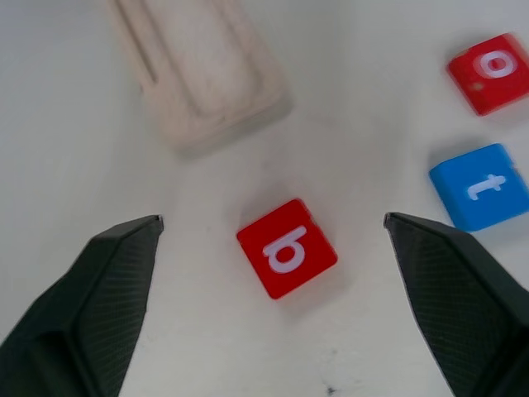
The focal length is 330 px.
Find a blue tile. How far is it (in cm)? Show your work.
Location: (482, 189)
Opposite edges: (464, 154), (498, 221)
Apparent size = √((498 - 464)² + (221 - 154)²) = 75 px
Real size ≈ 3.3 cm
Distance = focal length × real size / apparent size = 330 × 3.3 / 75 = 14.5 cm
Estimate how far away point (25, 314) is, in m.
0.060
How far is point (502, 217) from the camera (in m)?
0.140
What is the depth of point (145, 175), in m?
0.169
